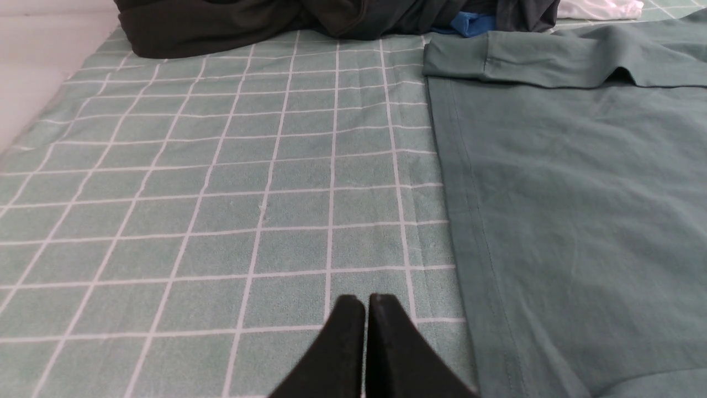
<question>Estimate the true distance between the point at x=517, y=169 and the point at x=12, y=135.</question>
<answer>0.451 metres</answer>
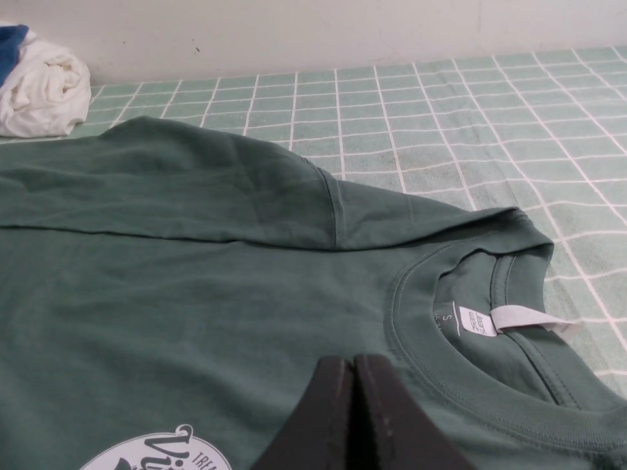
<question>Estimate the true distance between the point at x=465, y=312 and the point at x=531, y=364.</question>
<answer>0.047 metres</answer>
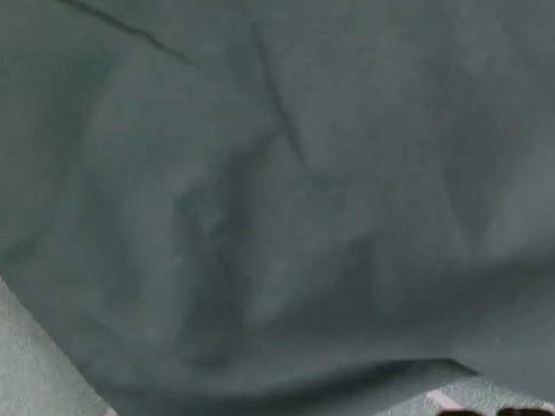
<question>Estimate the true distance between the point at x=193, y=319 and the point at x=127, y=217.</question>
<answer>0.034 metres</answer>
